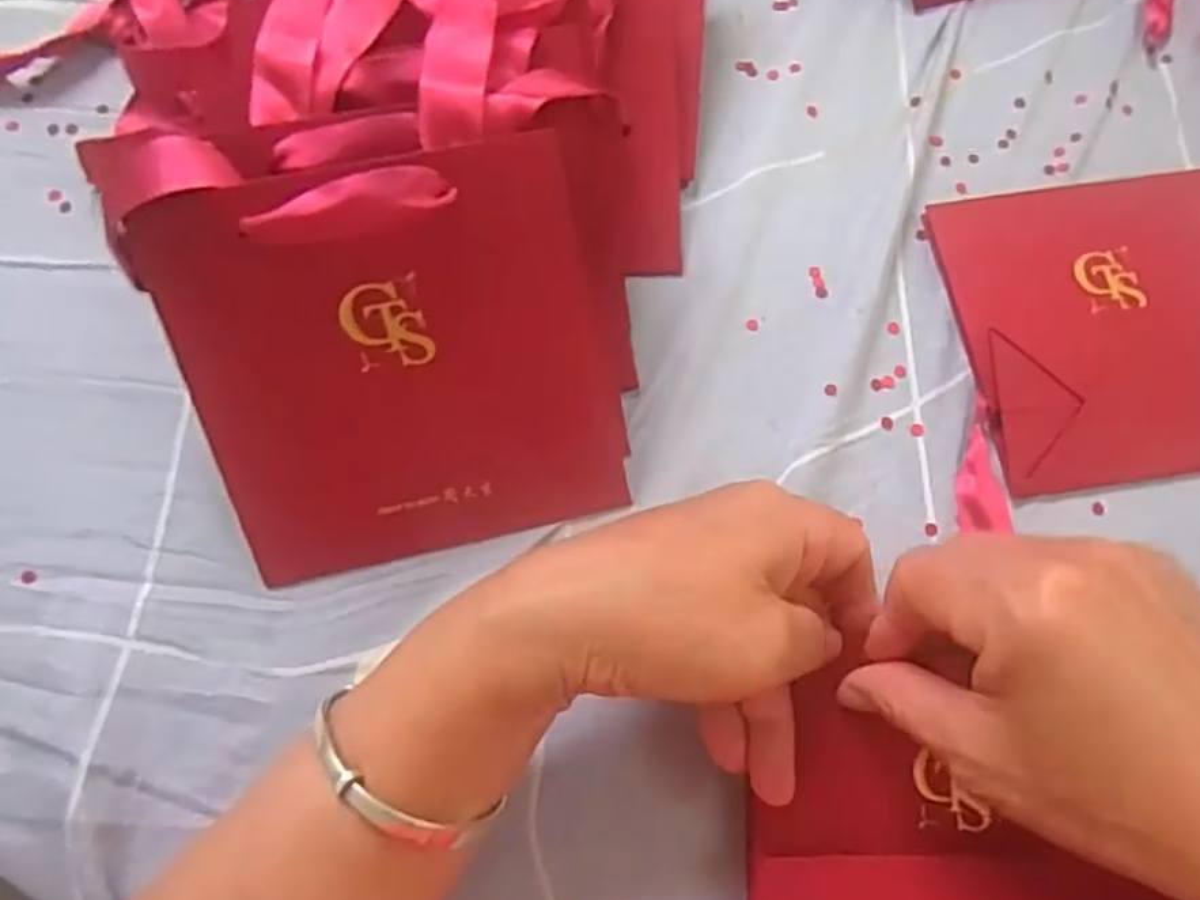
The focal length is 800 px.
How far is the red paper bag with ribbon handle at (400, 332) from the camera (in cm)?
28.0
